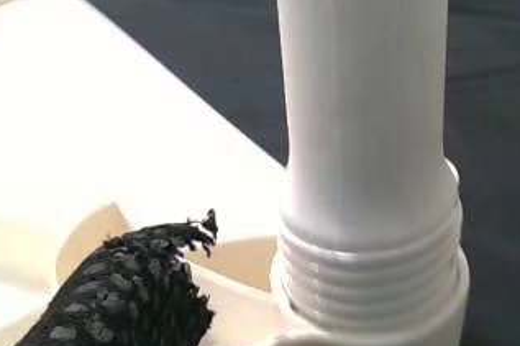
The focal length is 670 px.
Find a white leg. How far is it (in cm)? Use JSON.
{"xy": [368, 264], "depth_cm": 14.3}
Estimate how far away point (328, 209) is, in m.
0.140
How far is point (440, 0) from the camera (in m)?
0.124
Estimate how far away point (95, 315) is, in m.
0.070
